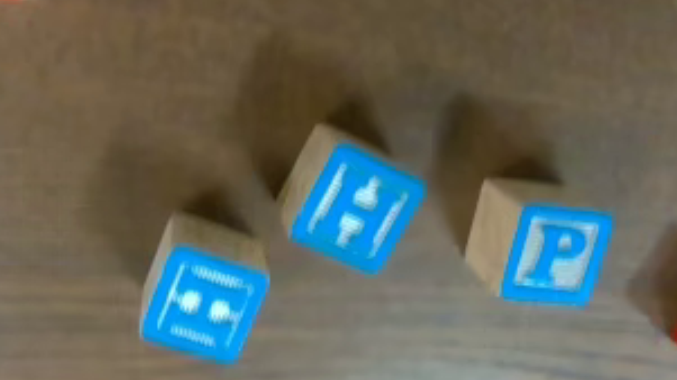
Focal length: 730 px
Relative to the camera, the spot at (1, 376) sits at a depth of 23 cm.
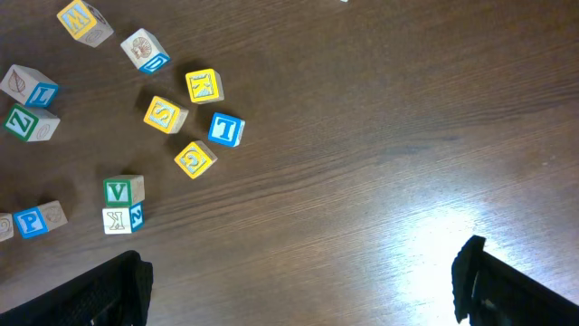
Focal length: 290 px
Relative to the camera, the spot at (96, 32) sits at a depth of 31 cm.
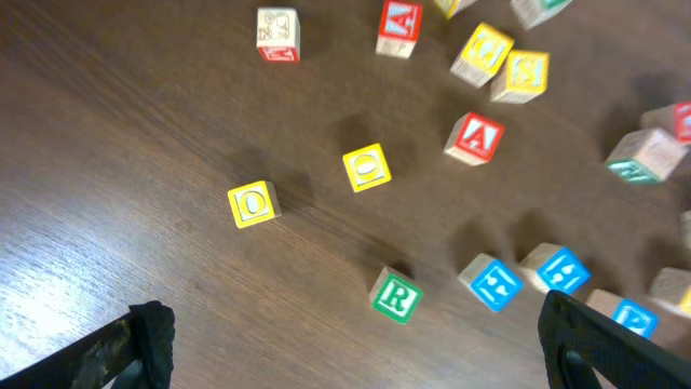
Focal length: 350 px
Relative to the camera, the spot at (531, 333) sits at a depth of 9 cm.
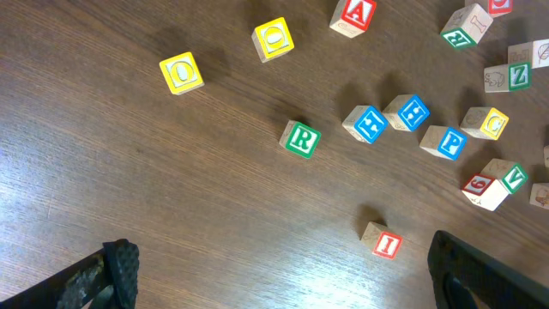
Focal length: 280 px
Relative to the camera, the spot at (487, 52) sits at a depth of 34 cm.
